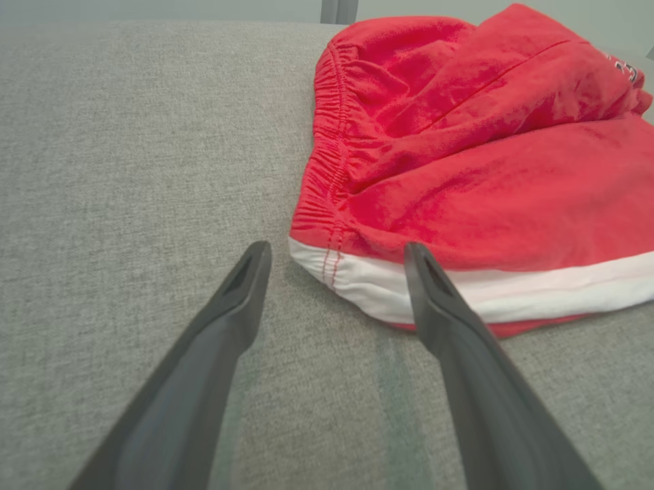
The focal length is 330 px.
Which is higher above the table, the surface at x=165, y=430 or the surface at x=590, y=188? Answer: It's the surface at x=165, y=430.
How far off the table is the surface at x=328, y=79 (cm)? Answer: It's 1.7 cm up.
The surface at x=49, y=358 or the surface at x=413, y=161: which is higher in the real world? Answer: It's the surface at x=413, y=161.
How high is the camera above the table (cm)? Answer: It's 11.4 cm up.
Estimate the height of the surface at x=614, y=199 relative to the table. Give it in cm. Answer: Its height is 1.6 cm.
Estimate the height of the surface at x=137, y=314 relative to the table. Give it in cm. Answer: Its height is 0.0 cm.
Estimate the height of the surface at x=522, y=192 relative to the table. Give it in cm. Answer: Its height is 2.4 cm.
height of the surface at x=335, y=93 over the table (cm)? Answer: Its height is 1.6 cm.
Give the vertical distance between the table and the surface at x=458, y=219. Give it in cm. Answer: Its height is 2.3 cm.
